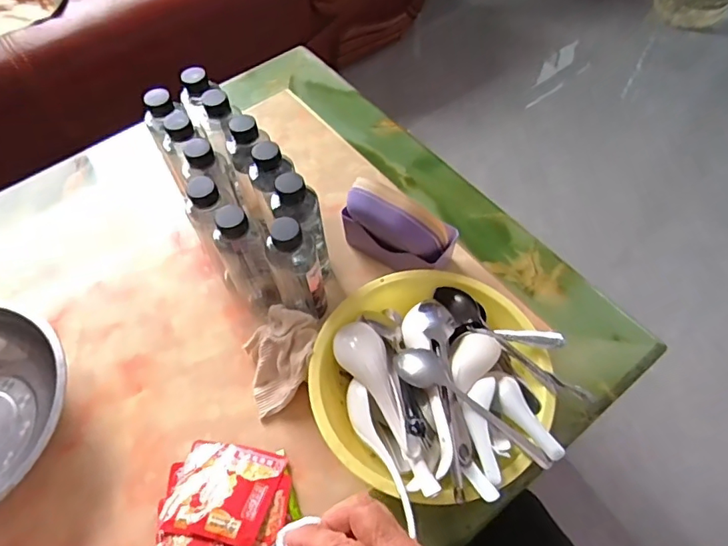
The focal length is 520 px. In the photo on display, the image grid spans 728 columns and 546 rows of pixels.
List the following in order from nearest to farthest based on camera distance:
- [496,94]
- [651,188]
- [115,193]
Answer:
[115,193] → [651,188] → [496,94]

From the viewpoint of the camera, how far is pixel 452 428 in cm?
52.4

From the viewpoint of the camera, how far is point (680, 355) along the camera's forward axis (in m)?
1.170

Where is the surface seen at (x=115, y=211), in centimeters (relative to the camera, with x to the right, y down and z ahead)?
(-37.0, -9.2, 78.1)

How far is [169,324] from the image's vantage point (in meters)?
0.665

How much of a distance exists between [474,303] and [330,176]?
0.311 metres

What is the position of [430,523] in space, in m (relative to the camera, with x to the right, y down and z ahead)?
(0.071, 0.266, 0.557)

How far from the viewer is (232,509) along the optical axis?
1.718 ft

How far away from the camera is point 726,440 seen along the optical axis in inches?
45.92

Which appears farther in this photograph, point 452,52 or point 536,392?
point 452,52

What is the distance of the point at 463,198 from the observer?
0.751 m

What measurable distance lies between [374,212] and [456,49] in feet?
4.015

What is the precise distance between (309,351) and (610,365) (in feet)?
1.154

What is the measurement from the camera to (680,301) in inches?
45.07

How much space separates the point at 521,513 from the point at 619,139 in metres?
0.988

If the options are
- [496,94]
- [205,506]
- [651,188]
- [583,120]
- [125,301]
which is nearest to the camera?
[205,506]

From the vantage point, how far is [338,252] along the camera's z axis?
2.370ft

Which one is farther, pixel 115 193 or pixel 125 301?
pixel 115 193

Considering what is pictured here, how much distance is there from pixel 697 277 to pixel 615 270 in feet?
0.587

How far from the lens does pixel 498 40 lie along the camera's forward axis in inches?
63.03

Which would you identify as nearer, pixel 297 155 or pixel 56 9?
pixel 297 155

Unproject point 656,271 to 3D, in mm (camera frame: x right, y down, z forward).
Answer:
(653, -4, 1171)

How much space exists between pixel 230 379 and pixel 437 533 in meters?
0.288
